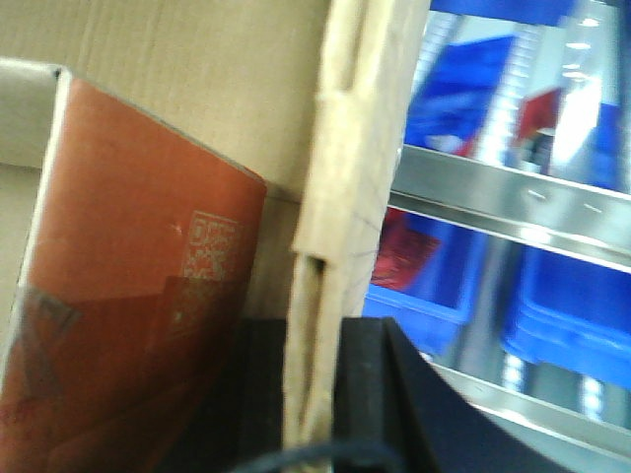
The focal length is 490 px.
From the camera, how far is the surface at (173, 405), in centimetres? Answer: 13.8 cm
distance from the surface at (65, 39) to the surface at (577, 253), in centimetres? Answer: 48.3 cm
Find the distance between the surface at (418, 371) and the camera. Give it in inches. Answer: 3.4 in
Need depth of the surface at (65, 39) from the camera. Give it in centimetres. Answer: 29.2 cm
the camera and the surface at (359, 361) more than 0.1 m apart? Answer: no
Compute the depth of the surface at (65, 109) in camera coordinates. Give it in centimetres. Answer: 8.5 cm
